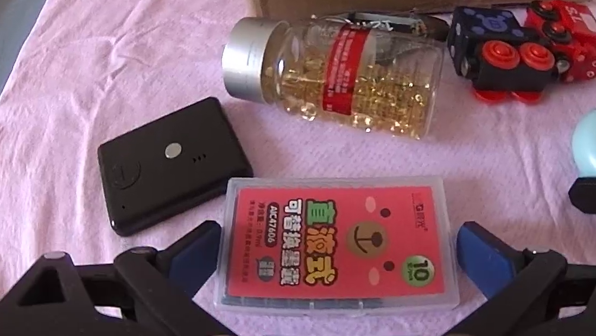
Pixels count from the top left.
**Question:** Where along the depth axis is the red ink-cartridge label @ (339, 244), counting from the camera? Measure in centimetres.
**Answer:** 14.4 centimetres, roughly.

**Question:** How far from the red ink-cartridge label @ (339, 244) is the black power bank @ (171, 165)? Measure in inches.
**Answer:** Straight line: 3.2 inches.

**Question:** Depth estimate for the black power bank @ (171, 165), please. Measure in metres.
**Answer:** Roughly 0.166 metres.

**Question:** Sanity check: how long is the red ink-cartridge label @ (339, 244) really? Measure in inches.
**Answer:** Best guess, 3.1 inches.

